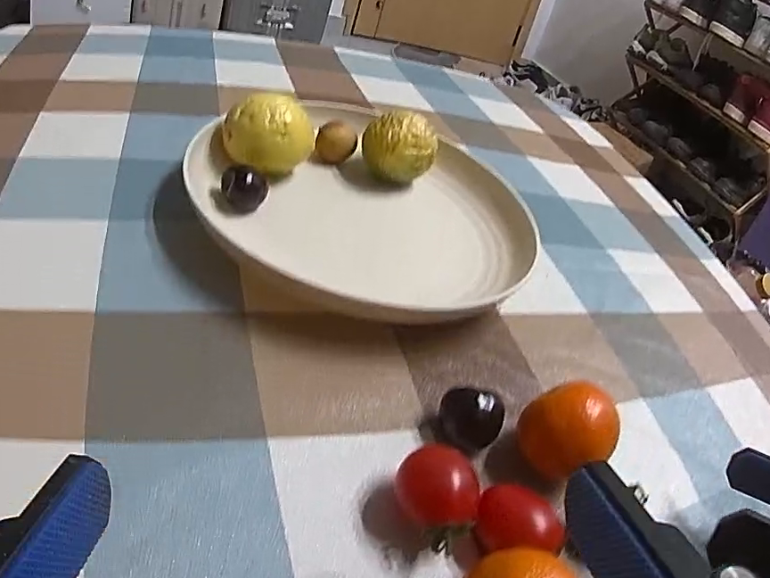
If the robot must push one through a tight opening, which is the riskier choice, the red tomato at column 438, row 490 or the large yellow fruit at column 269, row 136?
the large yellow fruit

False or true: the red tomato at column 438, row 490 is not larger than the large yellow fruit at column 269, row 136 in real life?
true

If the camera photo were rotated 360 degrees, which side of the large yellow fruit at column 269, row 136 would the red tomato at column 438, row 490 appear on: right or left?
right

Suppose the image were accidentally flipped top-to-bottom. On which side of centre would the large yellow fruit at column 269, row 136 then be, left or right?
left

Cropping slivers off the image's lower edge, which object is lost sooner, the large yellow fruit at column 269, row 136 or the red tomato at column 438, row 490?
the red tomato

